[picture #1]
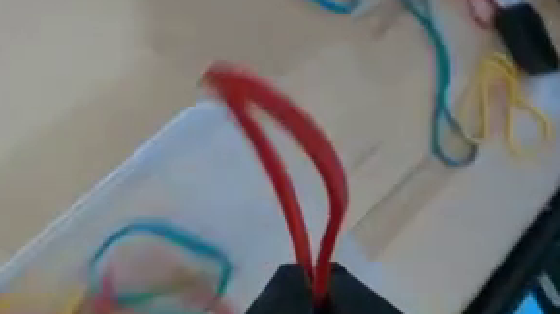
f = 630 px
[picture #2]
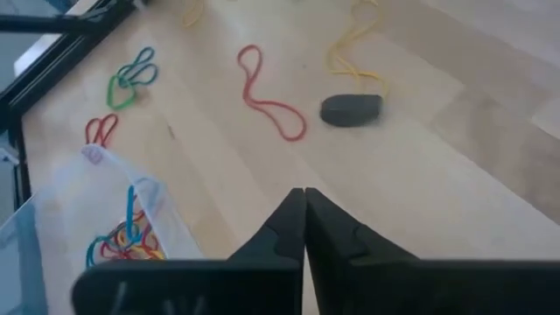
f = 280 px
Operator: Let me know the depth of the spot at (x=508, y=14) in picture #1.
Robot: 458 millimetres
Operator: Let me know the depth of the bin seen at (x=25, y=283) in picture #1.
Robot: 265 millimetres
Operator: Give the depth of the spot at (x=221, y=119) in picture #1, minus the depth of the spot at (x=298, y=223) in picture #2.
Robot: 258 millimetres
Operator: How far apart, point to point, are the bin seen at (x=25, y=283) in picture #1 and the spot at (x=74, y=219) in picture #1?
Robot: 35 millimetres
